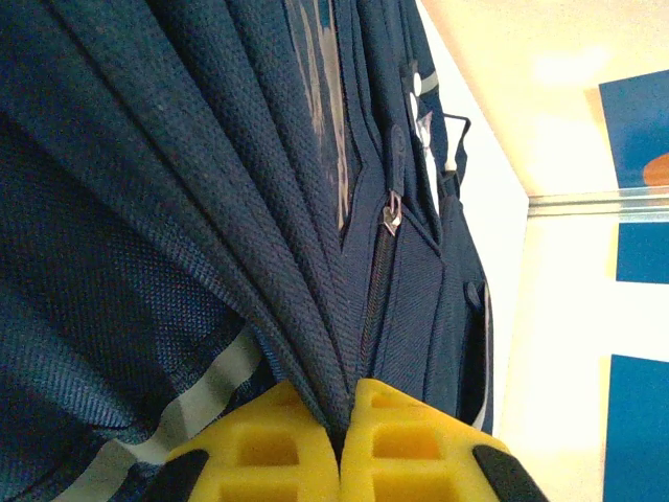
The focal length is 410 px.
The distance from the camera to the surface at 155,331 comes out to 9.4 cm.
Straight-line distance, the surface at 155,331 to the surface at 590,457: 67.7 cm.
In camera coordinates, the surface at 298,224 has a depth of 7.0 cm.
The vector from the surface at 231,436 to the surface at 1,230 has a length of 5.9 cm.
